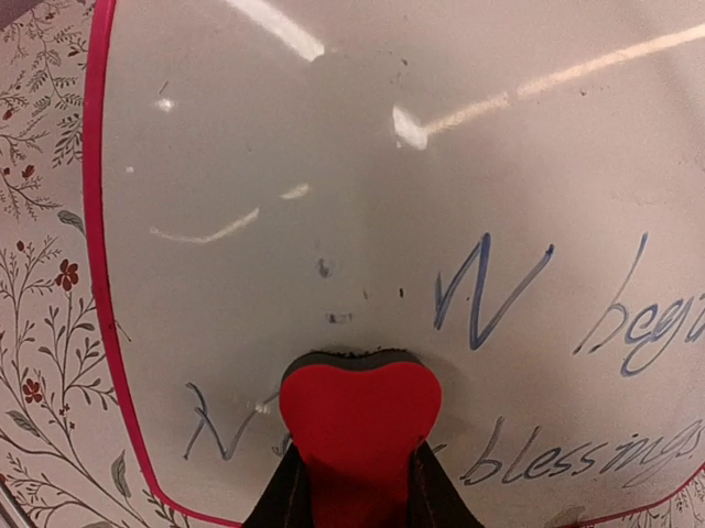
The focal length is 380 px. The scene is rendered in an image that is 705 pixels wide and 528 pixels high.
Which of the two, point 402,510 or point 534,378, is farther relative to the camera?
point 534,378

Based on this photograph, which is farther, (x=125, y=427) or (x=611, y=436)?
(x=125, y=427)

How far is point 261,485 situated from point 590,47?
0.586ft

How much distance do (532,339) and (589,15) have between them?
88mm

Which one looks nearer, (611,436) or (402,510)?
(402,510)

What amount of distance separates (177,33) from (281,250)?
0.183 ft

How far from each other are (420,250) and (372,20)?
52 mm

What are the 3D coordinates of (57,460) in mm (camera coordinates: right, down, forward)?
(-175, 116, 152)

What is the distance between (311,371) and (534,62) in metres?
0.085

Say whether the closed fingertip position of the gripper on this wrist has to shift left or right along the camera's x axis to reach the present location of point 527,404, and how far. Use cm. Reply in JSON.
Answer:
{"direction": "right", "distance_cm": 5.7}

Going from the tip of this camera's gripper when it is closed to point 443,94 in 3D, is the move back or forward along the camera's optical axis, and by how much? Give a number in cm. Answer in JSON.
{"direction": "back", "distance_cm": 2.1}

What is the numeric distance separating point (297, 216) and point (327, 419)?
46 millimetres

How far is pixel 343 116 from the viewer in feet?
0.243

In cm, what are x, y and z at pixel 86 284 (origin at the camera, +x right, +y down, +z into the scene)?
(-16.2, 1.3, 18.8)

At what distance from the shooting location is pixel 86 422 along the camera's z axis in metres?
0.164

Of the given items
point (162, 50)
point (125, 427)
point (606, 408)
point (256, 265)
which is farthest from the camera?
point (125, 427)

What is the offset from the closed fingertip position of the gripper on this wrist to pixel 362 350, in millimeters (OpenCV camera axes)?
(1, -29, 6)

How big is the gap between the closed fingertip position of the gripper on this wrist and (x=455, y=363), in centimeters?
3.7

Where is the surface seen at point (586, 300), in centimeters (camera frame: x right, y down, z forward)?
(6.7, 1.1, 9.5)

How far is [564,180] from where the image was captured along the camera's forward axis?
8.0 centimetres

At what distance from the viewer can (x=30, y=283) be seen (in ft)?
0.587

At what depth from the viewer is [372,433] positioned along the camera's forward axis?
0.262 feet

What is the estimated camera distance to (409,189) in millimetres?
81

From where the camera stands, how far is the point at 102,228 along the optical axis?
83 millimetres

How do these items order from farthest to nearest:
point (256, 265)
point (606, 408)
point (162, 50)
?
point (606, 408), point (256, 265), point (162, 50)

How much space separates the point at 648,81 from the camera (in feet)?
0.223

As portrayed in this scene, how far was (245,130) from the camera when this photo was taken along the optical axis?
0.075 metres
